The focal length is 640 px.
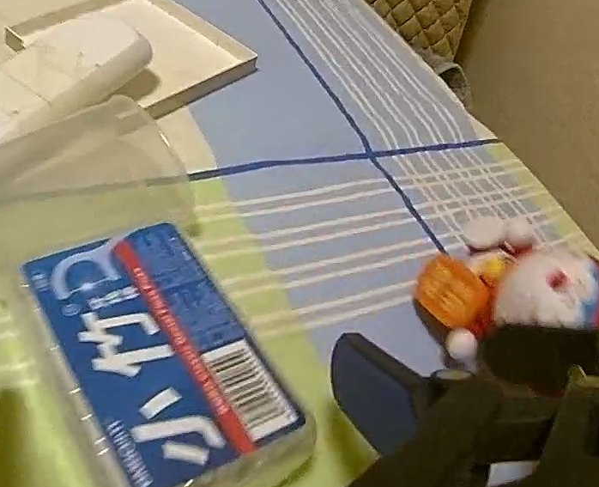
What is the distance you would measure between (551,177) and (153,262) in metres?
0.782

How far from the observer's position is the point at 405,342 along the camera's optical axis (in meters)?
0.223

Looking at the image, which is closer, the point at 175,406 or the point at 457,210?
the point at 175,406

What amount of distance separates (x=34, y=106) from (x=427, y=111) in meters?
0.198

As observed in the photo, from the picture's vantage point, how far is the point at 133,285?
169 millimetres

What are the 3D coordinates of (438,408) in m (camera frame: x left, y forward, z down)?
(-0.022, 0.096, 0.025)

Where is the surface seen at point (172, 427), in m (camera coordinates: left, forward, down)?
(0.028, 0.145, 0.044)

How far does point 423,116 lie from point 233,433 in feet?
0.716

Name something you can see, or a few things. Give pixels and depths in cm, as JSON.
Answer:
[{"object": "blue label", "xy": [167, 355], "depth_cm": 15.7}, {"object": "shallow white tray", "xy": [176, 45], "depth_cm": 30.0}]

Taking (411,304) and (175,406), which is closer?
(175,406)

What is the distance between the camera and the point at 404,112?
31.8 cm

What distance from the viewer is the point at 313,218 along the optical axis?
0.251 m

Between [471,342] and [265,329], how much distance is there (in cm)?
6.9

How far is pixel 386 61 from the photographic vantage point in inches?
13.74

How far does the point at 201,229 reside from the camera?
0.231 m

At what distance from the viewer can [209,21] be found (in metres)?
0.327

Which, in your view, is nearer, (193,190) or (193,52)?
(193,190)

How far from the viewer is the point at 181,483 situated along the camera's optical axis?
0.137 meters
